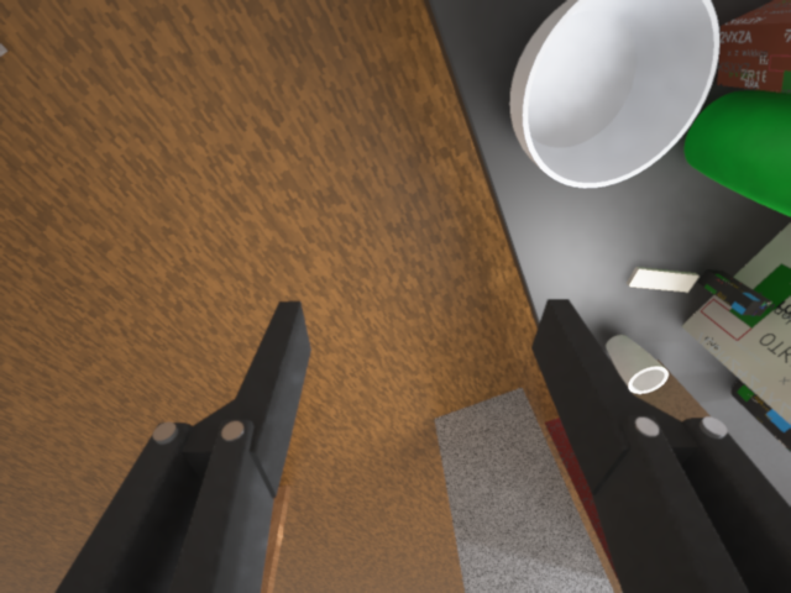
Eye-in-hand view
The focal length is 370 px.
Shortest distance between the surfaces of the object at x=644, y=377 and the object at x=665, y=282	3.0 in
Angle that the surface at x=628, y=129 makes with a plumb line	18°
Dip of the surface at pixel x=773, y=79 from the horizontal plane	90°
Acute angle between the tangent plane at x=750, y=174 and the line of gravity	2°
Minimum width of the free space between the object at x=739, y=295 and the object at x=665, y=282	0.4 in
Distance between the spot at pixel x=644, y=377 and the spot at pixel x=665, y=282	4.9 in
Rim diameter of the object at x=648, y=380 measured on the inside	1.6 in
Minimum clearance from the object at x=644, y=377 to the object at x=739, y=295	3.7 in
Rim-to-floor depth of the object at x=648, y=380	2.6 in
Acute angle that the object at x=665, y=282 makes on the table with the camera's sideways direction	8°
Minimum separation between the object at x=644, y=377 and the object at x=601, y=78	9.9 in
